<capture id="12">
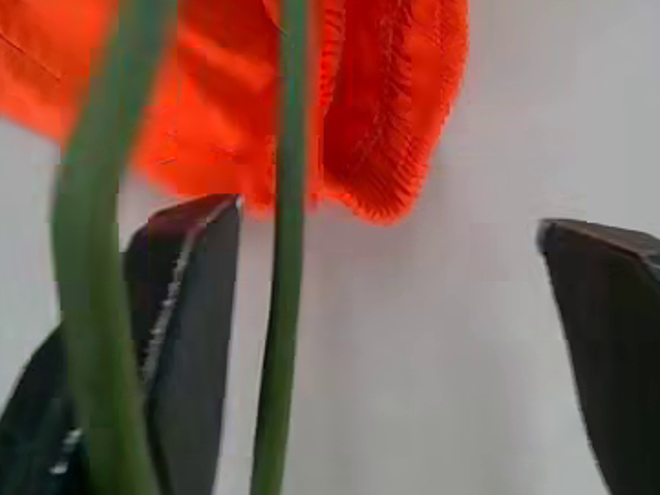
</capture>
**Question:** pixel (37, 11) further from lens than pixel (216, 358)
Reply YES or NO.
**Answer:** YES.

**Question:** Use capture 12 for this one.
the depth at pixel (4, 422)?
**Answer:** 6.4 cm.

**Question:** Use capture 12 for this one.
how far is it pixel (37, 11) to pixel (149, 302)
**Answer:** 14.3 cm.

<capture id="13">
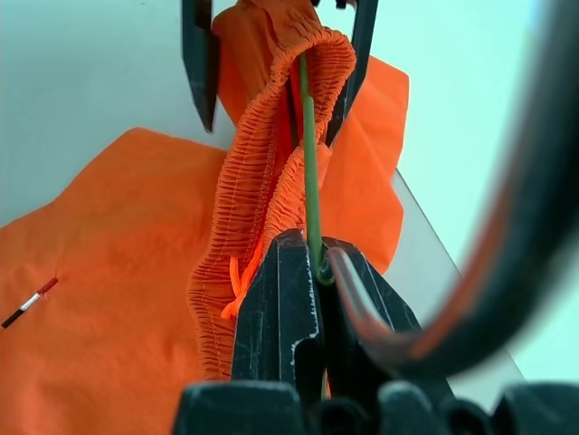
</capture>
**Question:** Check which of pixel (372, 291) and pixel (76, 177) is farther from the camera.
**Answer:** Pixel (76, 177).

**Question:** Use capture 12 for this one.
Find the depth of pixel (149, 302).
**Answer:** 6.8 cm.

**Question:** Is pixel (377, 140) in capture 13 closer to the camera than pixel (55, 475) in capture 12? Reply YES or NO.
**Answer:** NO.

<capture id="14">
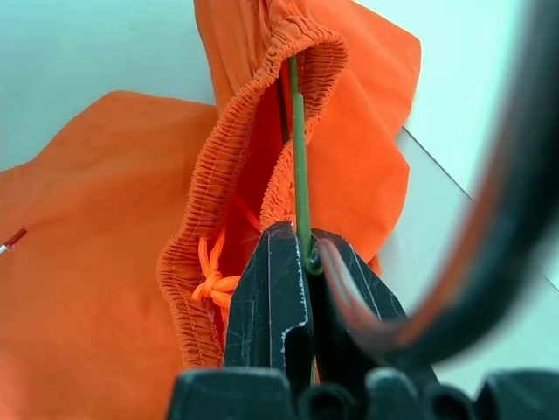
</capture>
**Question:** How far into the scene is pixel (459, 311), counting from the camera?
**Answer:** 6.6 cm.

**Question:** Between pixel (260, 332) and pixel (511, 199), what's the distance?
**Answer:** 5.0 cm.

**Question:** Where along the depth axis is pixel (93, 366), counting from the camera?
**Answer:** 16.0 cm.

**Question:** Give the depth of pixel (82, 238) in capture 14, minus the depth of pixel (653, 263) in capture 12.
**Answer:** 11.9 cm.

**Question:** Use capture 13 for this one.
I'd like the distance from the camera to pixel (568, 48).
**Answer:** 7.8 cm.

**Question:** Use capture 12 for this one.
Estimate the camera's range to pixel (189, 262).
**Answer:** 7.3 cm.

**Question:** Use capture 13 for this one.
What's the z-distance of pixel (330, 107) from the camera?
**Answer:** 13.1 cm.

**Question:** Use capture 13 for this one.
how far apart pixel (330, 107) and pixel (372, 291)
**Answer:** 7.9 cm.

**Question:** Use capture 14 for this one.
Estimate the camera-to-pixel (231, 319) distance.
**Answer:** 6.2 cm.

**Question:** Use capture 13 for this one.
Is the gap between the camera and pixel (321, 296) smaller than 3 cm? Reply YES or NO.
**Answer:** NO.

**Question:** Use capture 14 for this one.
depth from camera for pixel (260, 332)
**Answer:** 6.0 cm.

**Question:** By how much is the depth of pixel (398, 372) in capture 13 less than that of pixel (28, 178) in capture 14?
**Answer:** 15.8 cm.

